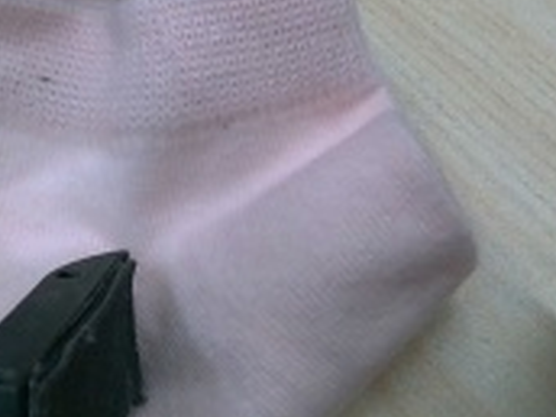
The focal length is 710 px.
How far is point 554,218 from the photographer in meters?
0.11

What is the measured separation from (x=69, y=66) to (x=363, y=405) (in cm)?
7.0

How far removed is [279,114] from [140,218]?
0.086ft

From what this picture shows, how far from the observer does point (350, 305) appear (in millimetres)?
97

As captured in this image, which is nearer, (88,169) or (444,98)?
(88,169)

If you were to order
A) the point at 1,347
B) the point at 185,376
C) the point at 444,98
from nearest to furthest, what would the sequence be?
1. the point at 1,347
2. the point at 185,376
3. the point at 444,98

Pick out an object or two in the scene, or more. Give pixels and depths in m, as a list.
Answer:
- sock (198, 195): 0.104 m

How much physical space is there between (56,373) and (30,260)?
40 mm

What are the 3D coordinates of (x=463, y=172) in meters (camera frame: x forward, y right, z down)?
(0.119, 0.032, -0.006)

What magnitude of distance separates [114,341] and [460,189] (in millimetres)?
64

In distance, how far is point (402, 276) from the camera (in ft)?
0.31

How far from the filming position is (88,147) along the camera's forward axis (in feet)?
0.34

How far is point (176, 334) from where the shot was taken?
0.09 metres

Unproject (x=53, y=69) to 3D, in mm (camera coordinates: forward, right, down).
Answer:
(113, -35, -22)

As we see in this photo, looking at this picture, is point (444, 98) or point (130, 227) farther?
point (444, 98)

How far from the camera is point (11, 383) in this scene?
61 millimetres

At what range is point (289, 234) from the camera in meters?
0.10

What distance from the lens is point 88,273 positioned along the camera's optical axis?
8.5 centimetres
